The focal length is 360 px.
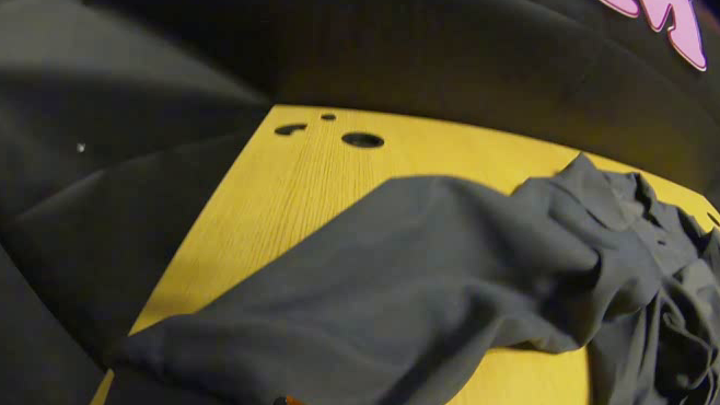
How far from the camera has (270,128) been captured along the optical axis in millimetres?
466

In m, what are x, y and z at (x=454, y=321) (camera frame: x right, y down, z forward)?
(0.060, 0.077, 0.196)

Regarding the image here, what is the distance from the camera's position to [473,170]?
0.425 meters

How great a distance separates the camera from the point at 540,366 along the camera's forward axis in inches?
7.05

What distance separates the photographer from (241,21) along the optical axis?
40.2 centimetres

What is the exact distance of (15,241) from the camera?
29.3 centimetres

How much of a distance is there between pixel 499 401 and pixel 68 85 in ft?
1.884

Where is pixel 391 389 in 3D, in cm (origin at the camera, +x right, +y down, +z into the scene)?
(2.2, 10.5, 15.6)

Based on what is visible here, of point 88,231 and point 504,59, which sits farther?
point 504,59

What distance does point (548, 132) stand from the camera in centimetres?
55.2

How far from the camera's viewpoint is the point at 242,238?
26.0 centimetres

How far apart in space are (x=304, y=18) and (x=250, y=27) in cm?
7.6

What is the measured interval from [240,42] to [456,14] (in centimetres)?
30.3

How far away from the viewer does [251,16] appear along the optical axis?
1.310 ft

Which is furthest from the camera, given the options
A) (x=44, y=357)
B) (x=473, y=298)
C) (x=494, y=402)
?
(x=44, y=357)

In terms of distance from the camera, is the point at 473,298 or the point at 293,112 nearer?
the point at 473,298

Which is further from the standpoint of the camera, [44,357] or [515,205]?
[44,357]

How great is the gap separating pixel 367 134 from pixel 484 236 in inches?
10.63

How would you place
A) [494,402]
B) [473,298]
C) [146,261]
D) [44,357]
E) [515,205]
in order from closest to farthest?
[494,402] < [473,298] < [515,205] < [44,357] < [146,261]

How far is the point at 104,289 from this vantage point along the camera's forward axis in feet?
1.405

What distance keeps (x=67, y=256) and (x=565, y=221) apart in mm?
630

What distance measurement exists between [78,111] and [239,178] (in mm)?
274

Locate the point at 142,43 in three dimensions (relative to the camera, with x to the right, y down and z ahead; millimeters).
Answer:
(-273, -266, 371)
